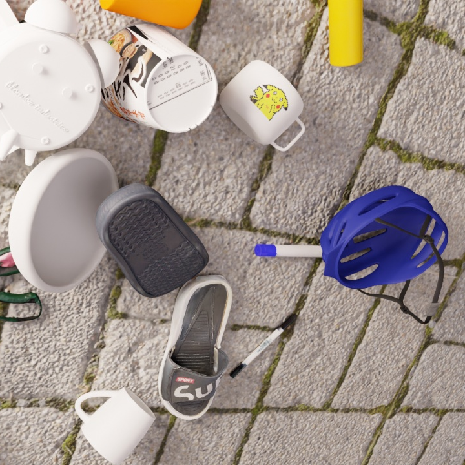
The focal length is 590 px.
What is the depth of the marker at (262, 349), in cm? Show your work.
Edge pixels: (230, 376), (296, 314)
Actual size parallel to the image plane ≈ 15.2 cm
Apparent size = sqrt((296 - 230)^2 + (376 - 314)^2) = 91 px
Depth = focal length * actual size / apparent size = 590 * 15.2 / 91 = 98.5 cm
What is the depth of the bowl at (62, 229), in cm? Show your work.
Edge pixels: (63, 150), (62, 292)
Actual size parallel to the image plane ≈ 17.2 cm
Apparent size = sqrt((63 - 62)^2 + (292 - 150)^2) = 142 px
Depth = focal length * actual size / apparent size = 590 * 17.2 / 142 = 71.5 cm
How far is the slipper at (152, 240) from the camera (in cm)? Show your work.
Edge pixels: (113, 192), (180, 286)
Actual size parallel to the image plane ≈ 15.2 cm
Apparent size = sqrt((180 - 113)^2 + (286 - 192)^2) = 115 px
Depth = focal length * actual size / apparent size = 590 * 15.2 / 115 = 78.0 cm
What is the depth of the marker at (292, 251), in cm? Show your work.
Edge pixels: (253, 251), (322, 251)
Actual size parallel to the image plane ≈ 10.8 cm
Apparent size = 322 - 253 = 69 px
Depth = focal length * actual size / apparent size = 590 * 10.8 / 69 = 92.3 cm
